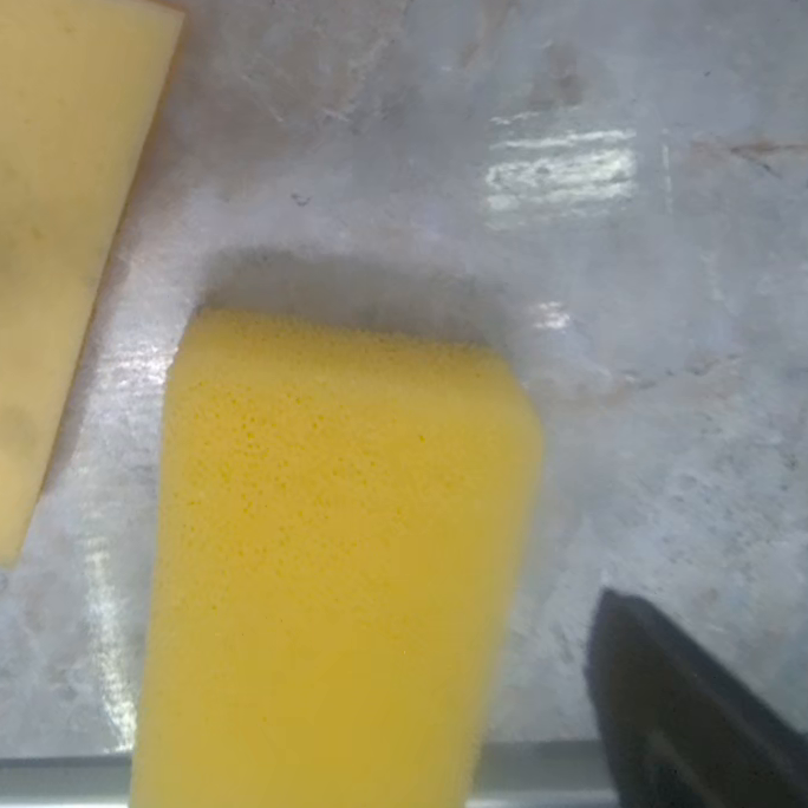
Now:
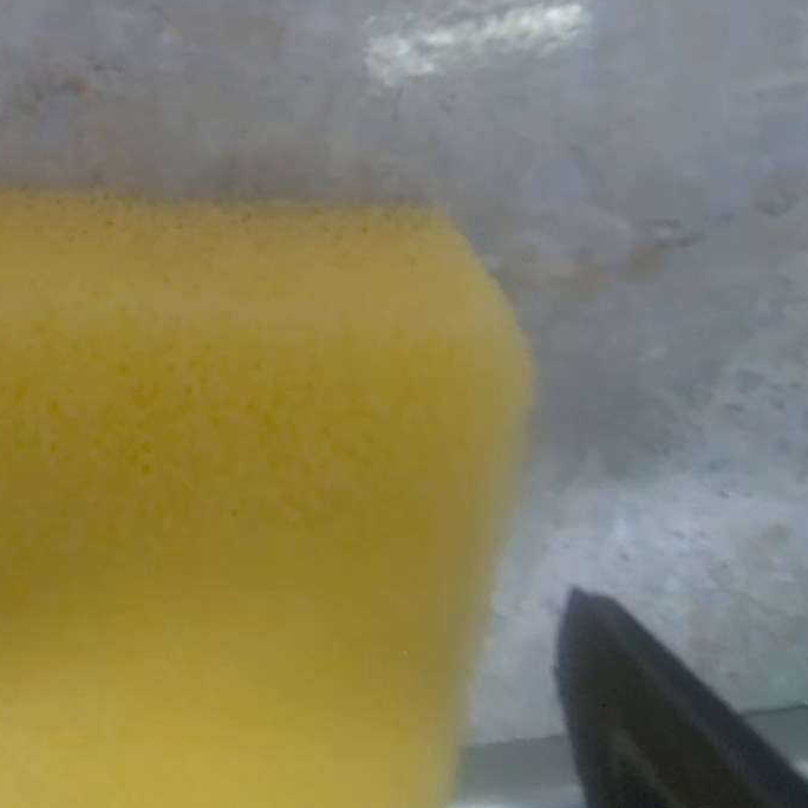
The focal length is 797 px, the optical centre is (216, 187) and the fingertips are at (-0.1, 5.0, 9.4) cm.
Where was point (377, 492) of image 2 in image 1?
[454, 499]
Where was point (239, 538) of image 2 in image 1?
[375, 518]
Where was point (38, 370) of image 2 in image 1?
[274, 410]
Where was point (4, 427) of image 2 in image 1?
[249, 442]
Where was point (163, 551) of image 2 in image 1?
[331, 521]
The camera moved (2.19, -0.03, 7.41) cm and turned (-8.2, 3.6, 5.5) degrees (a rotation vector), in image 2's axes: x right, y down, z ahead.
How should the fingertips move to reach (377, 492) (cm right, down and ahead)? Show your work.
Match in image 1: (454, 499)
Lens distortion: small, but non-square pixels can throw off triangulation
Depth by eye ≈ 7.8 cm
Right of the camera ≈ 1.6 cm
Down from the camera ≈ 2.8 cm
Offset = (right, down, depth) - fingertips = (1.6, 2.8, 7.8) - (-0.1, 5.0, 9.4) = (1.7, -2.2, -1.6) cm
Would the fingertips close on that exact spot? no
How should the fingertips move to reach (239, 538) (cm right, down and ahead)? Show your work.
Match in image 1: (375, 518)
Lens distortion: small
With the camera's turn undone = (375, 518) rotated by (8.2, -3.6, -5.5) degrees = (341, 375)
Disparity in y = 375 - 538 = -163 px
Pixels from centre = 375 - 187 = 188 px
Depth = (focal length × move down - pixels from centre × move ahead) / disparity = (797 × (-0.03) - 188 × 7.41) / (-163) = (-23.91 - 1393.08) / (-163) = -1416.99 / (-163) = 8.7 cm
Right of the camera ≈ 0.3 cm
Down from the camera ≈ 3.6 cm
Offset = (right, down, depth) - fingertips = (0.3, 3.6, 8.7) - (-0.1, 5.0, 9.4) = (0.4, -1.4, -0.7) cm
Would the fingertips close on that exact spot? maybe
